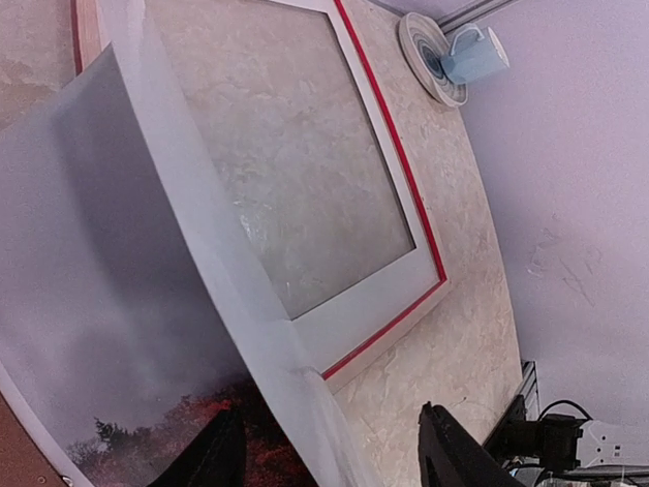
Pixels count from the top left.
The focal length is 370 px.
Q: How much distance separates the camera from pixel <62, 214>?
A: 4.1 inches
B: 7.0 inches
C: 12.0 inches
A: B
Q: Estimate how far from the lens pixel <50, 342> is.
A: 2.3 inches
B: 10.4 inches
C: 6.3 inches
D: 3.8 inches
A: C
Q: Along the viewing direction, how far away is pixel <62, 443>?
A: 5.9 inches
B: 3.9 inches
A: A
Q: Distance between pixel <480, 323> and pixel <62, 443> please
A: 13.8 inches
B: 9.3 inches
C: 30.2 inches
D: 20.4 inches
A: D
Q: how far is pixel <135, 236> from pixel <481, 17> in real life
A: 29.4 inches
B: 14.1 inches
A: A
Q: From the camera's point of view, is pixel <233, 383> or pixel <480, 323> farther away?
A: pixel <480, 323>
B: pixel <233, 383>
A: A
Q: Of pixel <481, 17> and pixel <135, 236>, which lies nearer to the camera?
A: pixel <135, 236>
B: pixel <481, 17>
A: A
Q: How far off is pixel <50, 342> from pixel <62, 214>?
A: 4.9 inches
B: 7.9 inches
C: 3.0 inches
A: C
